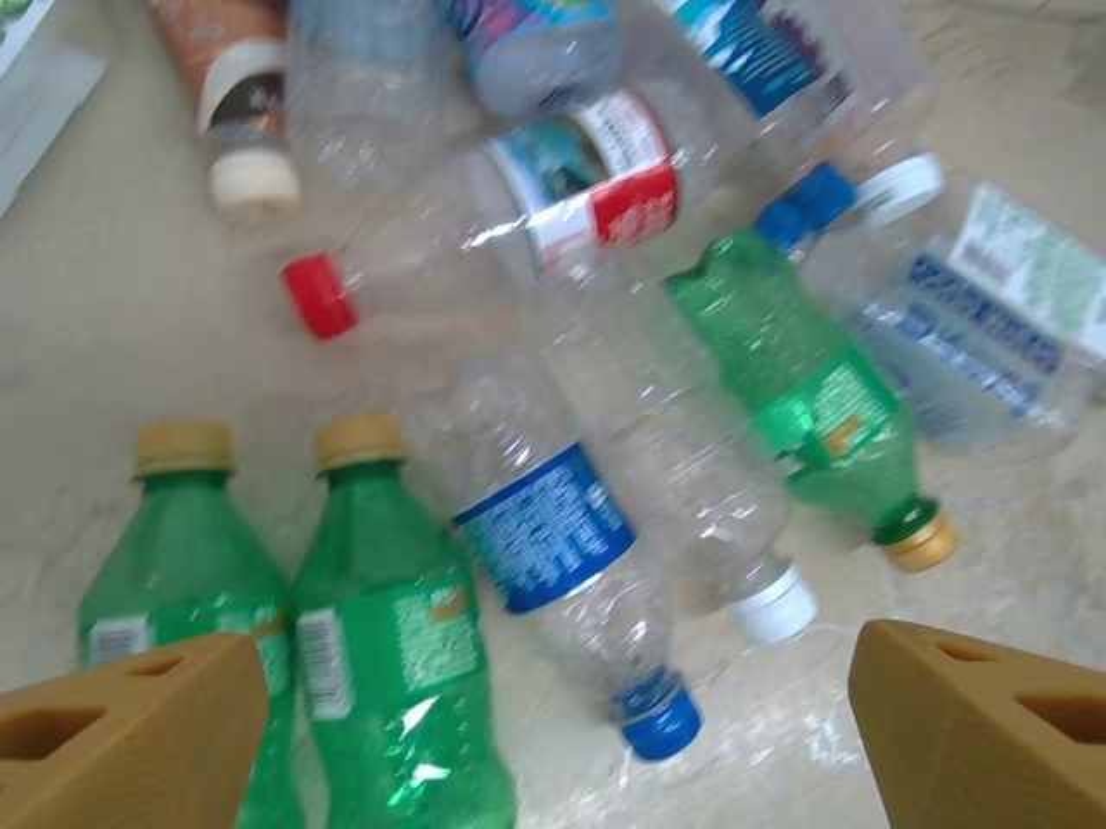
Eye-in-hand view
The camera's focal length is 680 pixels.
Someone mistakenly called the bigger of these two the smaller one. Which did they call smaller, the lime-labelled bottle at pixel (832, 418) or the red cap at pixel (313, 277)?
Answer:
the lime-labelled bottle
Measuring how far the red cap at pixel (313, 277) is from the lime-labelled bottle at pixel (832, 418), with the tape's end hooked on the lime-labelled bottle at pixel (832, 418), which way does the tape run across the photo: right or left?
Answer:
left
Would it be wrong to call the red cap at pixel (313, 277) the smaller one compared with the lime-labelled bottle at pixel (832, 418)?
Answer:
no
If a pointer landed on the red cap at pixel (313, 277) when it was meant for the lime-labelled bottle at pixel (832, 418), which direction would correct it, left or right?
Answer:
right
